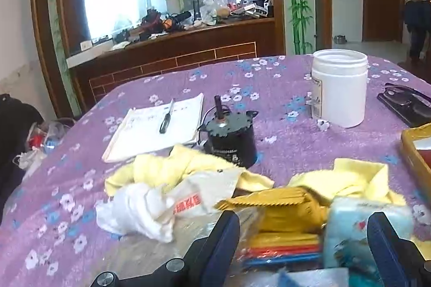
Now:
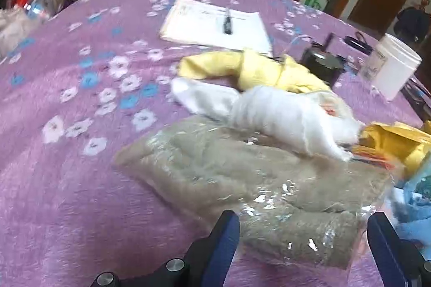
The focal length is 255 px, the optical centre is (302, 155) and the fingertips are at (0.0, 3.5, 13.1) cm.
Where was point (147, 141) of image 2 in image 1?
[81, 261]
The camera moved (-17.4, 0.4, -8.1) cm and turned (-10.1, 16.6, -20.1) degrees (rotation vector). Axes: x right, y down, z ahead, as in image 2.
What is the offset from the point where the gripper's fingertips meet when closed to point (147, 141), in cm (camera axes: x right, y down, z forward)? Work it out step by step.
In image 1: (81, 261)
Lens distortion: too large to triangulate
Depth by eye ≈ 16.8 cm
Right of the camera ≈ -11.8 cm
Down from the camera ≈ -1.0 cm
Offset = (right, down, depth) - fingertips = (-11.8, -1.0, 16.8) - (0.0, 3.5, 13.1) = (-11.8, -4.5, 3.7) cm
Between the fingers? no
